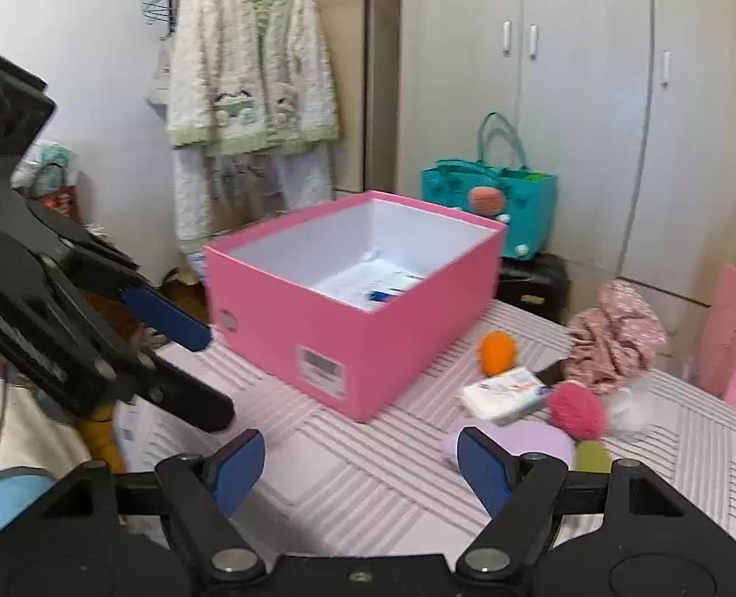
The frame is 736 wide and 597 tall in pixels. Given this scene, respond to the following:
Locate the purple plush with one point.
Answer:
(514, 440)

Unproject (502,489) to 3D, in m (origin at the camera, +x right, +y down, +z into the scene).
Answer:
(0.032, 0.044, 0.089)

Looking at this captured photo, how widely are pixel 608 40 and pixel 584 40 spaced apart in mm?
67

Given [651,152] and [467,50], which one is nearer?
[651,152]

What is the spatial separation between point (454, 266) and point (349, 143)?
3.852 ft

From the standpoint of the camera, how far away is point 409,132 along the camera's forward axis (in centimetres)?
120.3

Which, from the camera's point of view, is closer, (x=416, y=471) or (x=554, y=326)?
(x=416, y=471)

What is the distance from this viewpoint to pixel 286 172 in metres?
1.47

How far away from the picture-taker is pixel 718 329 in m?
0.72

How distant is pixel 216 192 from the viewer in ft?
5.54

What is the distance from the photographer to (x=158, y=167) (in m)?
1.59

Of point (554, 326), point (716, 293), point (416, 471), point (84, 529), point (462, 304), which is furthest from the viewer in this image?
point (716, 293)

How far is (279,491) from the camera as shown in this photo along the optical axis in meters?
0.28

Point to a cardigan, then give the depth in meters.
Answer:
[250, 76], 1.101 meters

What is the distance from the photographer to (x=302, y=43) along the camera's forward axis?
3.886ft

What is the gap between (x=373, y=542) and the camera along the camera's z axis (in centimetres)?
24.5

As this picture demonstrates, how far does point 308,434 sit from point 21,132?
0.970 ft

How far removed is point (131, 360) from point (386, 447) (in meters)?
0.24

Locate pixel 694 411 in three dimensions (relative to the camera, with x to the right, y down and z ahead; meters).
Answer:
(0.366, 0.114, 0.361)
